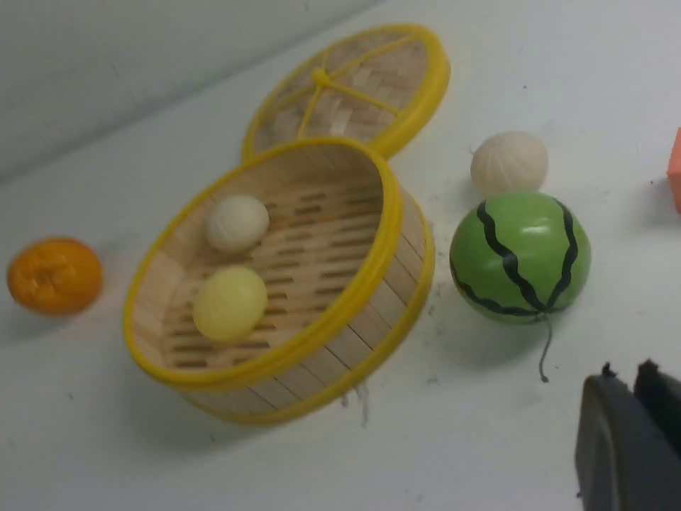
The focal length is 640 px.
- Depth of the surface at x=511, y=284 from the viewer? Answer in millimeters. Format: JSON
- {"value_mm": 318}
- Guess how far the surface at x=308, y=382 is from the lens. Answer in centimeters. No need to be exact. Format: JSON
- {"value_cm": 39}
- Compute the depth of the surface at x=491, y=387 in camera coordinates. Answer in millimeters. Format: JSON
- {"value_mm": 354}
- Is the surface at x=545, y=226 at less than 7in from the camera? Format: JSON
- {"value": false}
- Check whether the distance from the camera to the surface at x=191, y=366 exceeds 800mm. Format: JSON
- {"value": false}
